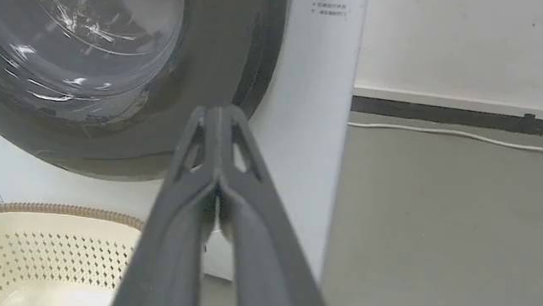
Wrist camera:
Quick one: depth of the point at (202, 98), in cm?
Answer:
It's about 38.4 cm away.
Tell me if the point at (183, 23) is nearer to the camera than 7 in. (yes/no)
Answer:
no
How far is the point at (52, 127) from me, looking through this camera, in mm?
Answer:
About 458 mm from the camera.
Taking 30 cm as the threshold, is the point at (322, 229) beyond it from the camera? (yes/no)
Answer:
yes
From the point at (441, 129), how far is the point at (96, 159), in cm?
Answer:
Roughly 78.2 cm in a straight line.
